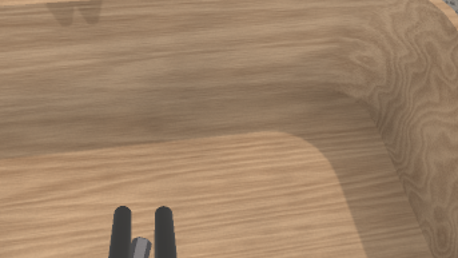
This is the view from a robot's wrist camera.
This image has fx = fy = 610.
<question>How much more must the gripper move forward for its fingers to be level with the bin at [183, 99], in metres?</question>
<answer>Around 0.126 m.</answer>
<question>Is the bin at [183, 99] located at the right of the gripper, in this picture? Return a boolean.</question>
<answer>True</answer>
